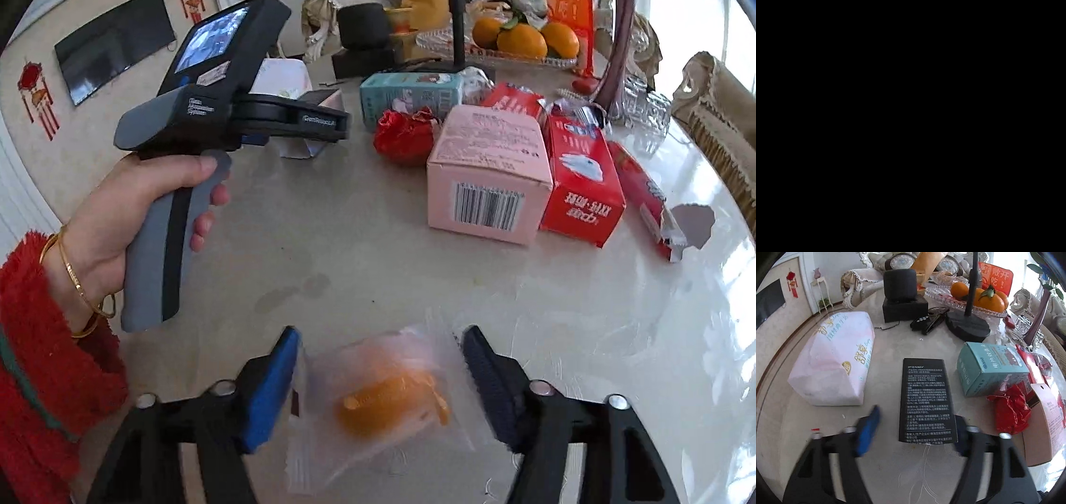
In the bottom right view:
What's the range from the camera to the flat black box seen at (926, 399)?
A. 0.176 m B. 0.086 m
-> B.
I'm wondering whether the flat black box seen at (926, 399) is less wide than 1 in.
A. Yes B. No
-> B.
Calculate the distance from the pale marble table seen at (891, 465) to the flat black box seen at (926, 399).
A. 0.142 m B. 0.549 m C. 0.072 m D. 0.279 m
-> C.
